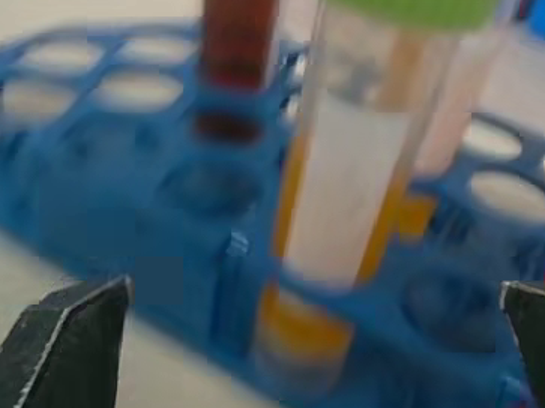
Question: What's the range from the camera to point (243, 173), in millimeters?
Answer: 183 millimeters

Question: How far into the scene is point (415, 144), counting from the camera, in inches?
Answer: 4.9 inches

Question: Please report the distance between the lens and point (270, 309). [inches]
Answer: 5.8 inches

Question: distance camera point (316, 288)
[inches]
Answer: 5.5 inches

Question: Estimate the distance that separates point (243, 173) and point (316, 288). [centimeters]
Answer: 5.5 centimeters

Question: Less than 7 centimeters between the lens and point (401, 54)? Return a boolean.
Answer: false

